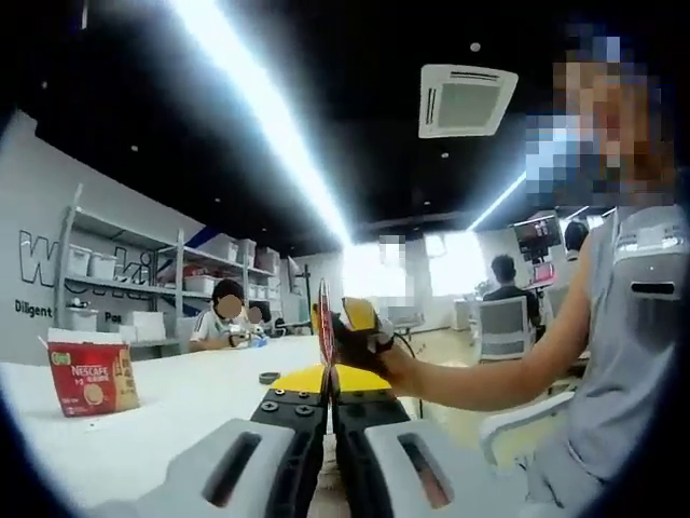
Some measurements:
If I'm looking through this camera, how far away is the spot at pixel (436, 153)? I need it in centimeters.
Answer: 272.6
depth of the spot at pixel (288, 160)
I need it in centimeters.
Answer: 266.3
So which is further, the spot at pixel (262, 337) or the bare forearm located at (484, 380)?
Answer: spot at pixel (262, 337)
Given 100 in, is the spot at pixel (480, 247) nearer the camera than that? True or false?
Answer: false
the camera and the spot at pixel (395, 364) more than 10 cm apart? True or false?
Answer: true
